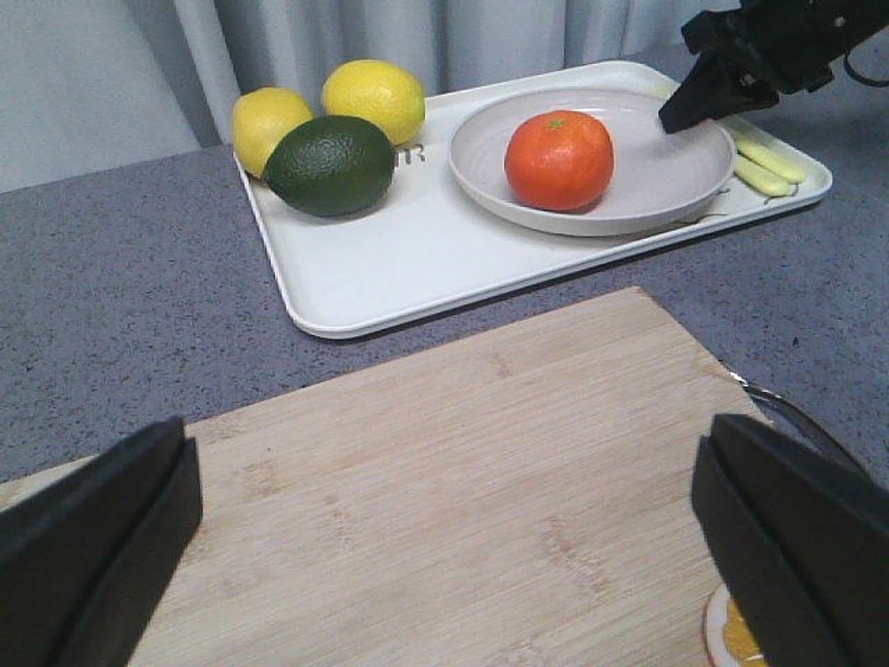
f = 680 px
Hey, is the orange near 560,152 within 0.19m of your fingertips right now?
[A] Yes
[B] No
B
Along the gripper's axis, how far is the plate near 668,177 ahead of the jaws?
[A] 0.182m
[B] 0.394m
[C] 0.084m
B
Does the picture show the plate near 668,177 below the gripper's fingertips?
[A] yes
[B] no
B
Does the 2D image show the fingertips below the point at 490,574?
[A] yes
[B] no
B
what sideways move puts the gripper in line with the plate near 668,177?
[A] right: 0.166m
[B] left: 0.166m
A
